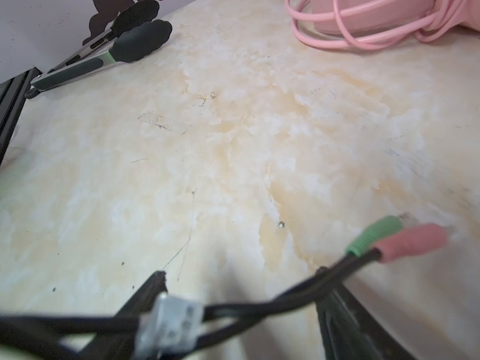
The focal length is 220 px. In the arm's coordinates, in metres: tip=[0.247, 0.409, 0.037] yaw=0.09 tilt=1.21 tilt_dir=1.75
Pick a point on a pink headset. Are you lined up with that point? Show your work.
Pink headset: at (422, 3)
Spot straight below the gripper: (248, 292)
Error right in the image ≈ 0.145 m
Error up in the image ≈ 0.156 m
Image right, in the arm's axes = (cos(yaw), sin(yaw)) = (cos(0.09), sin(0.09)) = (0.996, 0.090)
Image up, in the arm's axes = (-sin(yaw), cos(yaw)) = (-0.090, 0.996)
Move = error right × image right + error up × image up = 0.145 × (0.996, 0.090) + 0.156 × (-0.090, 0.996) = (0.130, 0.168) m
New position = tip + move = (0.247, 0.409) + (0.130, 0.168) = (0.377, 0.577) m
Distance to move = √(0.130² + 0.168²) = 0.212 m
Lined up (within 0.02 m)? 0.212 ≥ 0.02, so no
